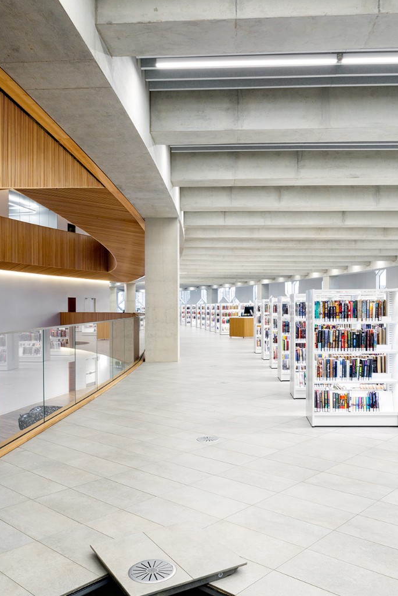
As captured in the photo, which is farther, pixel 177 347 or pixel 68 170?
pixel 177 347

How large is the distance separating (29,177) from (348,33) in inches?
164

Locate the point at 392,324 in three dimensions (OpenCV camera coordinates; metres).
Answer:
(2.50, 0.35, 6.79)

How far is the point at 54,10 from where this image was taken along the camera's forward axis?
3973mm

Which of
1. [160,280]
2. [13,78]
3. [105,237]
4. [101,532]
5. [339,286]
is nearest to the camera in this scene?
[101,532]

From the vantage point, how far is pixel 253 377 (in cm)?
1118

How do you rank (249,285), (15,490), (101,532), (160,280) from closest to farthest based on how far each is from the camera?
(101,532), (15,490), (160,280), (249,285)

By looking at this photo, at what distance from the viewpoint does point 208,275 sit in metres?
34.9

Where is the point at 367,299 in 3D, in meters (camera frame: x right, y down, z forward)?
(2.18, 0.02, 6.81)

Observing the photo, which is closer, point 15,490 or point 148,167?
point 15,490

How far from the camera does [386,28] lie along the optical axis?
15.7ft

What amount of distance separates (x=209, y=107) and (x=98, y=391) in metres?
4.90

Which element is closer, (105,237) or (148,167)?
(148,167)

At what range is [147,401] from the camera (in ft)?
26.7

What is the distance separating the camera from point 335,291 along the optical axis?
673 centimetres

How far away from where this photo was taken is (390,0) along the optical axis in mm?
4521

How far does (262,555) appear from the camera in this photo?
10.2ft

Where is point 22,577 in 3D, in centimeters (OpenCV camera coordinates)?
(-96, 152, 284)

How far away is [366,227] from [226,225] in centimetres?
500

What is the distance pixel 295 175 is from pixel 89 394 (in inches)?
218

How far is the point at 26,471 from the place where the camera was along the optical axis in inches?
183

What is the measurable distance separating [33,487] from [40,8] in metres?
3.72

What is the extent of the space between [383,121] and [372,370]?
3428 millimetres
